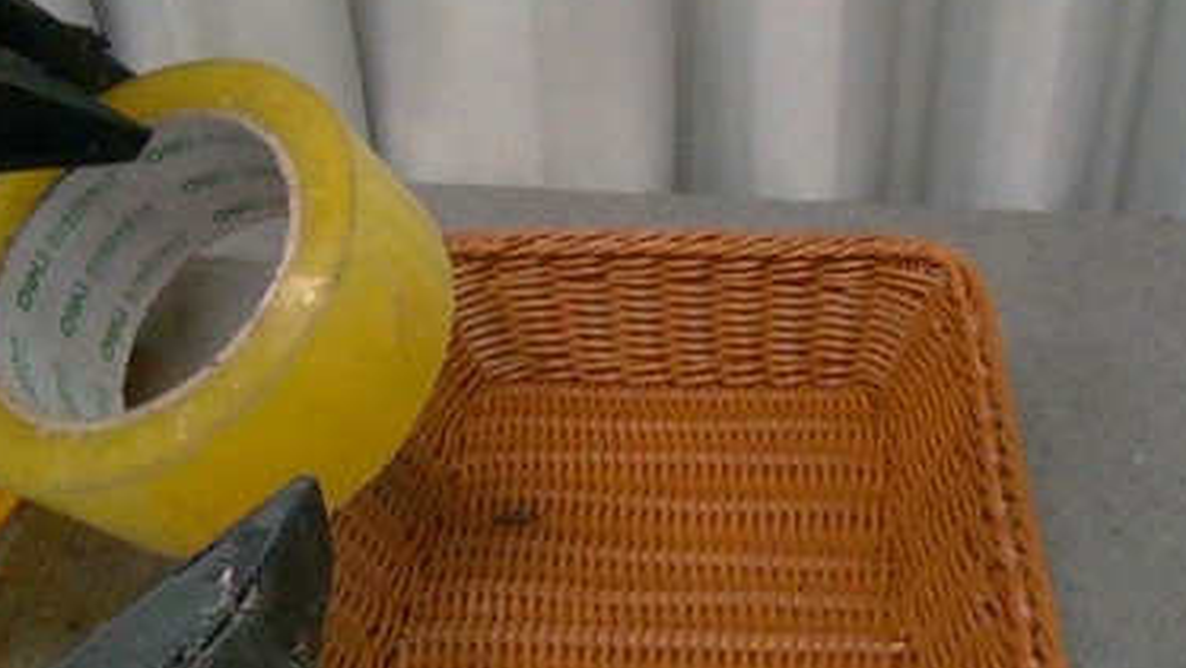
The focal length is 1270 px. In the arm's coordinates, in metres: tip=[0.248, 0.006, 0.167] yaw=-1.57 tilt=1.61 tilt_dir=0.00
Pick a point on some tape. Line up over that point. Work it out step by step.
Tape: at (62, 271)
Where the gripper would land: below the image
Offset right in the image ~ -0.176 m
Offset up in the image ~ 0.195 m
Image right, in the arm's axes = (cos(yaw), sin(yaw)) = (cos(-1.57), sin(-1.57)) = (0.001, -1.000)
Image up, in the arm's axes = (-sin(yaw), cos(yaw)) = (1.000, 0.001)
Move = offset right * image right + offset up * image up = -0.176 * (0.001, -1.000) + 0.195 * (1.000, 0.001) = (0.195, 0.176) m
Target = tip + move = (0.248, 0.006) + (0.195, 0.176) = (0.443, 0.182) m
Distance to move = sqrt(0.195**2 + 0.176**2) = 0.263 m
Already lined up (within 0.02 m)? 0.263 >= 0.02, so no
